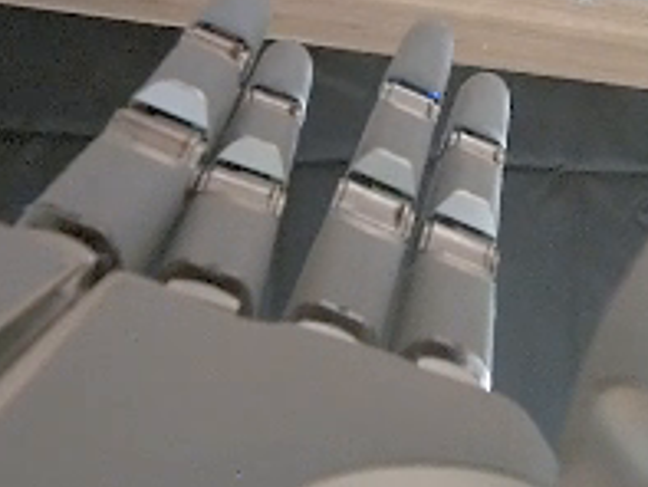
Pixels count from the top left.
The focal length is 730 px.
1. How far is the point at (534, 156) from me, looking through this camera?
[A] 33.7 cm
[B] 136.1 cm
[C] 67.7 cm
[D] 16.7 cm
[C] 67.7 cm
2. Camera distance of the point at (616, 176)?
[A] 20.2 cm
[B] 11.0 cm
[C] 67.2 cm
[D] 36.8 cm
[C] 67.2 cm
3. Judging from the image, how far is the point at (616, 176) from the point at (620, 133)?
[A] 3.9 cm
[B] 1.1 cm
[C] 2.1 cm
[A] 3.9 cm
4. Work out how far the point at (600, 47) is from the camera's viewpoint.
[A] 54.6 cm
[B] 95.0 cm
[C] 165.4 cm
[A] 54.6 cm
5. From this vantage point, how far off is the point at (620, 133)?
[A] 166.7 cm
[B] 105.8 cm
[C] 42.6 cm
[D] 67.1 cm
[D] 67.1 cm
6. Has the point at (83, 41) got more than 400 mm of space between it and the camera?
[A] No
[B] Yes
[B] Yes
